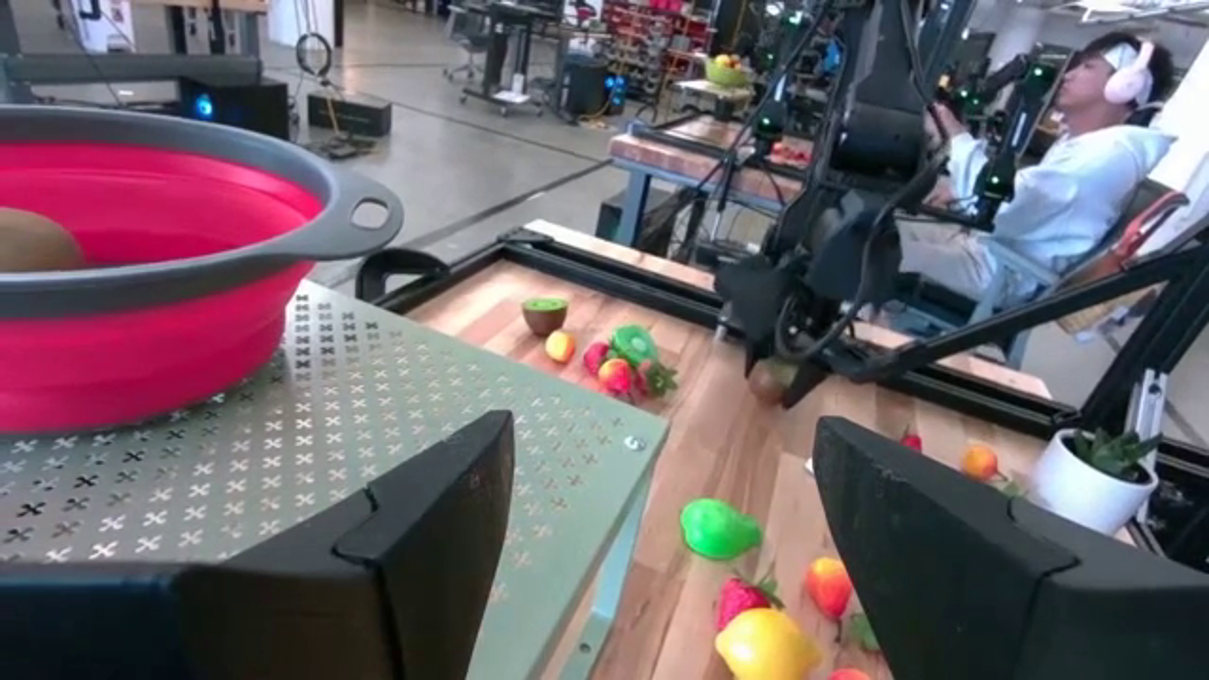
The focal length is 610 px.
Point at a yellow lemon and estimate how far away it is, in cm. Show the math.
Pixel: (766, 648)
Opposite edges: (716, 644), (815, 644)
Span in pixels = 815 - 716 = 99 px
Physical span ~ 5.7 cm
Depth = focal length * physical span / span in pixels = 610 * 5.7 / 99 = 35.1 cm
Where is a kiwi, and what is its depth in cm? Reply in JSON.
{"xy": [543, 310], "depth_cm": 64.7}
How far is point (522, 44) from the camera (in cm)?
563.7
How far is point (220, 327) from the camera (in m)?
0.219
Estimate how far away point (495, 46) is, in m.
5.675
